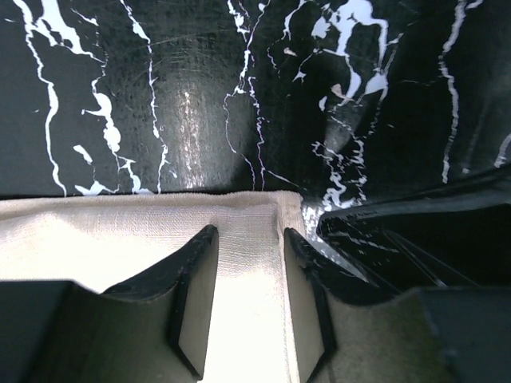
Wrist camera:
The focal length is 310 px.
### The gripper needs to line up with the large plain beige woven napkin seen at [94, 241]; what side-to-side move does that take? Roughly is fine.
8 cm left.

